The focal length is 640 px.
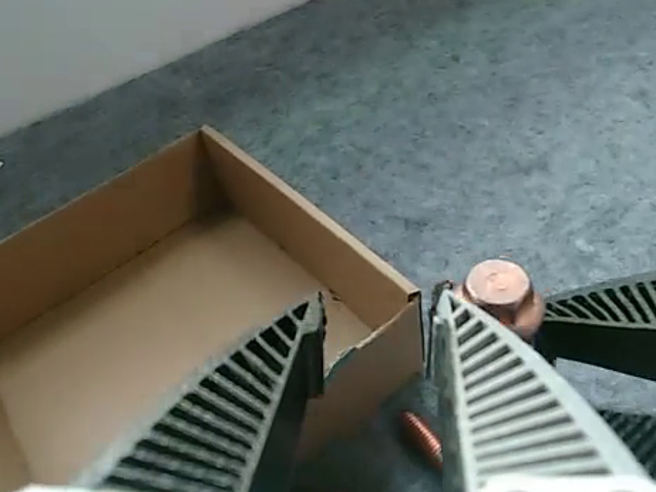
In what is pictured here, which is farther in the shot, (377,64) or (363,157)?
(377,64)

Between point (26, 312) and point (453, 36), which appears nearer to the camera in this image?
point (26, 312)

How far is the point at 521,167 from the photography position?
0.35 meters

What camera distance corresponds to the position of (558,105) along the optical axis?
37.9 centimetres

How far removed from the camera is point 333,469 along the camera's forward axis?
25.5 centimetres

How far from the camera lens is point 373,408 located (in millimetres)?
266

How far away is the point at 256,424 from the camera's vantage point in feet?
0.32

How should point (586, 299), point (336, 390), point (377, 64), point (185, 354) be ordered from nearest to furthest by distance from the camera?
point (586, 299), point (336, 390), point (185, 354), point (377, 64)

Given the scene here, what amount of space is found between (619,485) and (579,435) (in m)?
0.01

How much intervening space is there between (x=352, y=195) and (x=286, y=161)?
5.2 cm

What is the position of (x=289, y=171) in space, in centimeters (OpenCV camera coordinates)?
(-2.2, -4.4, 37.4)

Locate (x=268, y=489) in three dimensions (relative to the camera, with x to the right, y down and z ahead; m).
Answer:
(-0.008, 0.035, 0.094)

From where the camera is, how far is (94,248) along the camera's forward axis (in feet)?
1.06

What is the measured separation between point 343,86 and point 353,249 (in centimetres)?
19.7

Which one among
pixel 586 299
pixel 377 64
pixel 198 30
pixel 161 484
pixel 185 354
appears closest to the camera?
pixel 161 484

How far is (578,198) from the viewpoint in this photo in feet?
1.07

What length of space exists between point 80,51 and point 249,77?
0.11 metres

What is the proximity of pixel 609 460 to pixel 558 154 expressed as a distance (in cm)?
29.6

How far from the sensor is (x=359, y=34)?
464 mm

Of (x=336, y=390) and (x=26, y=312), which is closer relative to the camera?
(x=336, y=390)

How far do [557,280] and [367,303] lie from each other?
9.2 centimetres

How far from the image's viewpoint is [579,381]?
26.2 centimetres

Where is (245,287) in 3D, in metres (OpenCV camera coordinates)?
(-0.040, 0.020, 0.319)
